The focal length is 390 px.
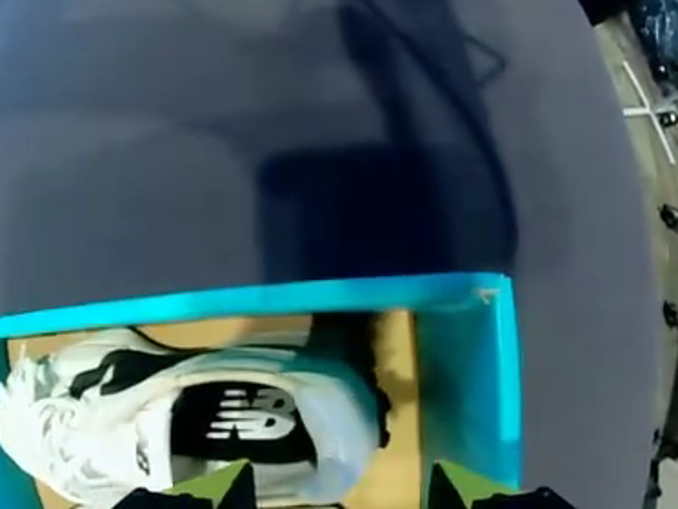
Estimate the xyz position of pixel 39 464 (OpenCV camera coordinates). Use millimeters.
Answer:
(-193, 121, 160)

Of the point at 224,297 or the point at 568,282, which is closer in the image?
the point at 224,297

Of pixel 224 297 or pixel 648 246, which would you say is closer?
pixel 224 297

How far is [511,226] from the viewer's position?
0.876 ft

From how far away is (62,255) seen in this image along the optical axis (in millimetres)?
264

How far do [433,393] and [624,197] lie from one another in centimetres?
25.1

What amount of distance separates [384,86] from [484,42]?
111 millimetres

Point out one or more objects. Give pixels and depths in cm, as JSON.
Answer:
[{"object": "box", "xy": [486, 399], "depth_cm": 12.7}]

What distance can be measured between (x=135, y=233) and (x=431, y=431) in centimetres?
25.3

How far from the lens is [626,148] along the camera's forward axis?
28.1 centimetres

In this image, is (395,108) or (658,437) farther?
(658,437)

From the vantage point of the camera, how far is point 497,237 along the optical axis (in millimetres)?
266

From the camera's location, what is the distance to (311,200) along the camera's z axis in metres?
0.268

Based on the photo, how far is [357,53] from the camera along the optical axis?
28.7cm

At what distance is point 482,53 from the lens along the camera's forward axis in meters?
0.289

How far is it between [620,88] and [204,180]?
165.8cm

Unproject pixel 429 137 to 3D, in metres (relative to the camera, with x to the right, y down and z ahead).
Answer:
(0.067, -0.090, 0.276)

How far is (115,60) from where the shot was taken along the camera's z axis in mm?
290
